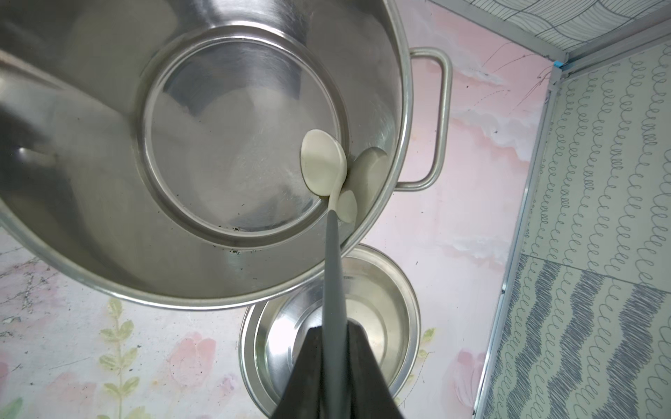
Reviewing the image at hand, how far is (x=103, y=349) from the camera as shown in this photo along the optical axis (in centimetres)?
28.6

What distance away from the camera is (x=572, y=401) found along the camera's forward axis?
0.344 meters

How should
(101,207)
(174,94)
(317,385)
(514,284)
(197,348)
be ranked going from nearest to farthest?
(317,385) < (101,207) < (174,94) < (197,348) < (514,284)

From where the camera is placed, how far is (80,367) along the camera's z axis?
282 millimetres

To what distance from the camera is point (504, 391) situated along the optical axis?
439mm

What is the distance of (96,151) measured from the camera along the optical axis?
0.684 feet

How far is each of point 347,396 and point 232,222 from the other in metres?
0.274

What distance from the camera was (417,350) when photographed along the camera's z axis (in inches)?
14.61

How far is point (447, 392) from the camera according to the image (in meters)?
0.390

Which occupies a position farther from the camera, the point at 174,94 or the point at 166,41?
the point at 174,94

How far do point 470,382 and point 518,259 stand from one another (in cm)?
22.1

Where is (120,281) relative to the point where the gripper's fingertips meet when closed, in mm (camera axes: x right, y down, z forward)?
(-130, -7, 48)

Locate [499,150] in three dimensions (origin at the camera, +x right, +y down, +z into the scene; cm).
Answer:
(27.6, -8.4, 38.7)

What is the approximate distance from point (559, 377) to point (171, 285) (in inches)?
21.44

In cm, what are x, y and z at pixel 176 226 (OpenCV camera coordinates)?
(-18.3, 2.3, 27.6)

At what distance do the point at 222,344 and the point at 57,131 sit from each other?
271 mm

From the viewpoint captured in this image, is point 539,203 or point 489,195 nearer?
point 489,195

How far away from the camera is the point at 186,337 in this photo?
0.304m

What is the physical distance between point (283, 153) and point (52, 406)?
394mm

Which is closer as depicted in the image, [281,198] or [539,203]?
[281,198]

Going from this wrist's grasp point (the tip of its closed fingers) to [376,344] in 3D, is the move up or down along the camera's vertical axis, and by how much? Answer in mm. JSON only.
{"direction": "down", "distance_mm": 138}

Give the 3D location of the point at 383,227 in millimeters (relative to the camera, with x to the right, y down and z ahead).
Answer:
(76, 31, 352)

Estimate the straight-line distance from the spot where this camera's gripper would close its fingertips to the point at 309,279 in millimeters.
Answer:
68

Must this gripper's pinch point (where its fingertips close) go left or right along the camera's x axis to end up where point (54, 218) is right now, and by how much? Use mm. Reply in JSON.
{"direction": "left", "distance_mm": 176}

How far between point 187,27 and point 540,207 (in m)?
0.622

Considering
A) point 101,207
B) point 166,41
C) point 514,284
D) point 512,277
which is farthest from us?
point 514,284

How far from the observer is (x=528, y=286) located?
437 millimetres
